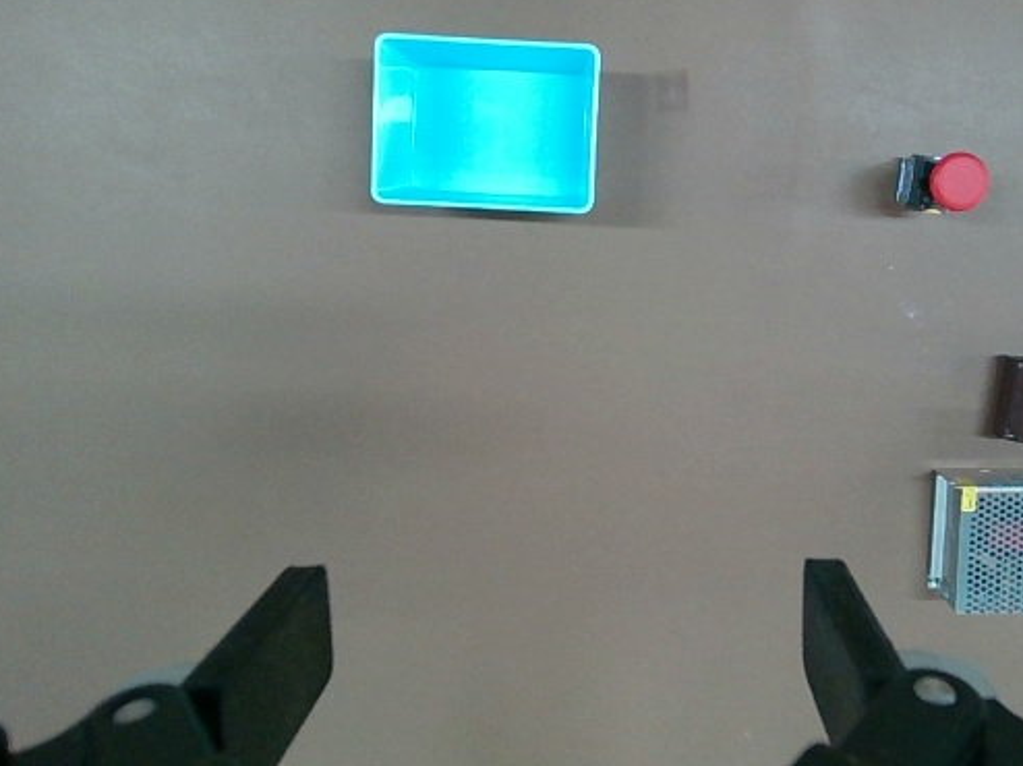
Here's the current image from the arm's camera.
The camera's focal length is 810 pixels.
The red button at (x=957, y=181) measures 4 centimeters across.
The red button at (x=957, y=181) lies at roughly 52 centimeters from the camera.
